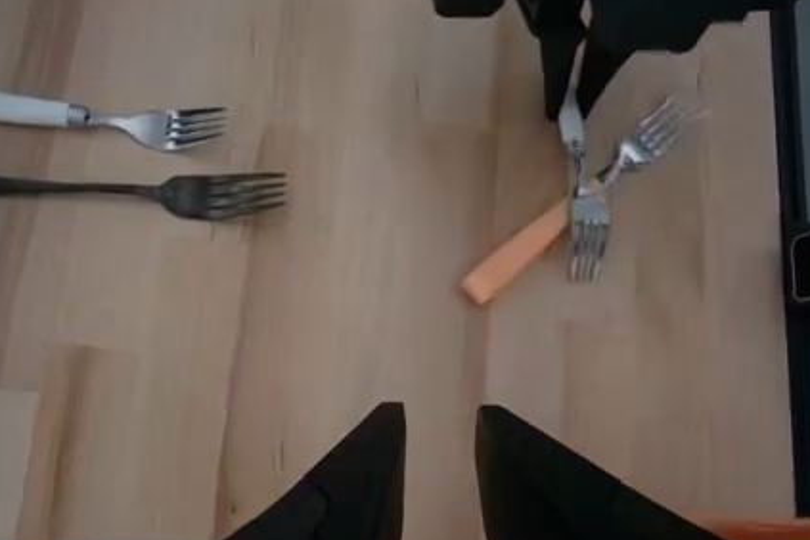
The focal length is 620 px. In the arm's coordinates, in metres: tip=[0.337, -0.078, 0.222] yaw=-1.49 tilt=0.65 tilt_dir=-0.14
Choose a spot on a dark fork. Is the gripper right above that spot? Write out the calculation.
Dark fork: pixel (202, 198)
Spot straight below the gripper: (344, 486)
Error right in the picture ≈ -0.084 m
Error up in the picture ≈ 0.154 m
Picture right, in the arm's axes = (cos(yaw), sin(yaw)) = (cos(-1.49), sin(-1.49)) = (0.081, -0.997)
Picture up, in the arm's axes = (-sin(yaw), cos(yaw)) = (0.997, 0.081)
Move = error right * picture right + error up * picture up = -0.084 * (0.081, -0.997) + 0.154 * (0.997, 0.081) = (0.147, 0.096) m
Target = tip + move = (0.337, -0.078) + (0.147, 0.096) = (0.484, 0.018) m
Length of the move = sqrt(0.147^2 + 0.096^2) = 0.176 m
Lined up (within 0.02 m)? 0.176 >= 0.02, so no
